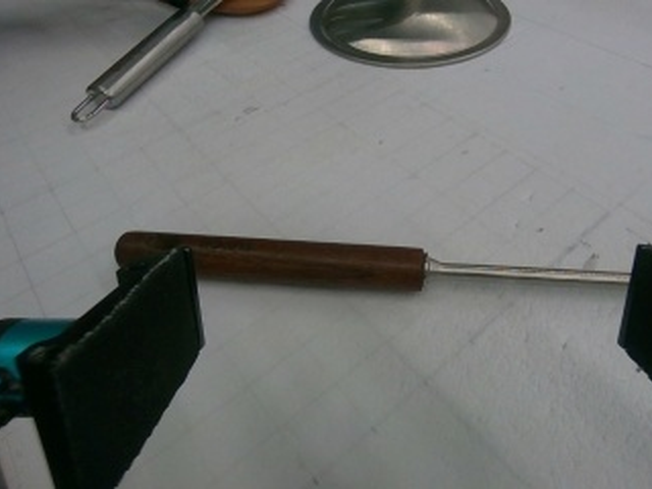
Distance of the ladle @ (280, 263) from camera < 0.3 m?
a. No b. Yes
b

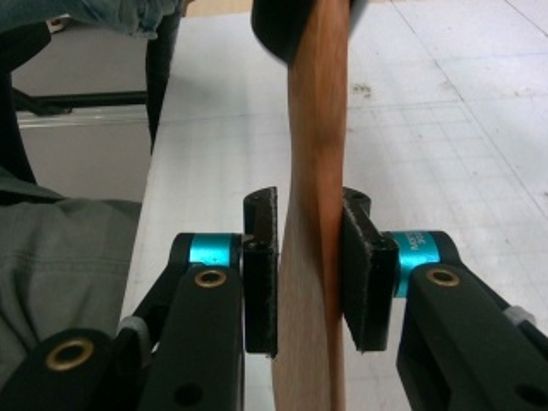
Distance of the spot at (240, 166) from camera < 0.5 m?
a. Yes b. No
a

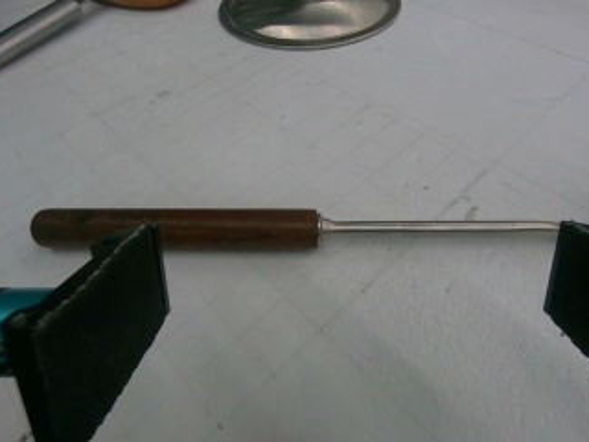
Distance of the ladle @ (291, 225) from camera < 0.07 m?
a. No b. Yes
a

